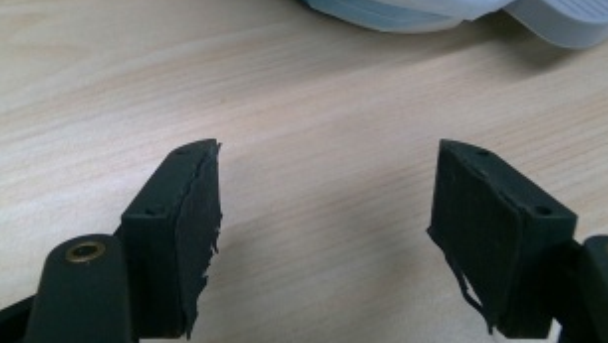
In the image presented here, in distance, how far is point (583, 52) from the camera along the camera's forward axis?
6.53 inches

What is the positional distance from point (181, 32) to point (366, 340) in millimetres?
116

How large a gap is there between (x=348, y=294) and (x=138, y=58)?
0.332 feet

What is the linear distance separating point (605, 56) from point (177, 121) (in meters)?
0.16

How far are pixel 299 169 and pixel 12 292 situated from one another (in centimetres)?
7.9

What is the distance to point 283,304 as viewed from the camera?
108mm

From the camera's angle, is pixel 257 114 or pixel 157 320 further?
pixel 257 114

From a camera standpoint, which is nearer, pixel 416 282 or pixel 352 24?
pixel 416 282

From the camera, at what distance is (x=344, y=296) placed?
0.363ft

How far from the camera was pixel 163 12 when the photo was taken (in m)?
0.15

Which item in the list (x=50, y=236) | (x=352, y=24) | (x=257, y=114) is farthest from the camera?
(x=352, y=24)

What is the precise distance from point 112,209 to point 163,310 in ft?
0.18

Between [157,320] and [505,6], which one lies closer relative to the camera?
[157,320]

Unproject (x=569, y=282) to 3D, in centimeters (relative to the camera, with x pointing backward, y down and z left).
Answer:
(-6.9, 1.7, -4.1)

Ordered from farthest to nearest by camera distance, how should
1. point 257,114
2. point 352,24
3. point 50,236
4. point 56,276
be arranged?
point 352,24 → point 257,114 → point 50,236 → point 56,276

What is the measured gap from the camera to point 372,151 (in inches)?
5.25

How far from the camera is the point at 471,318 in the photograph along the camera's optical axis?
111mm

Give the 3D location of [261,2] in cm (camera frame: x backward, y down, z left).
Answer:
(-16.2, -6.5, 1.6)

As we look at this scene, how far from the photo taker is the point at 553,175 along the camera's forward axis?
0.14 meters

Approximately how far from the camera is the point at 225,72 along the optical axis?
0.468 feet

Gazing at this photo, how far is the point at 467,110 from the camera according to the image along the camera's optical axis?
146 millimetres

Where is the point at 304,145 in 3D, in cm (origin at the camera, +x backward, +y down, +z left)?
(-13.2, -0.8, 0.0)

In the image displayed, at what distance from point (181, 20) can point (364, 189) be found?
3.54 inches
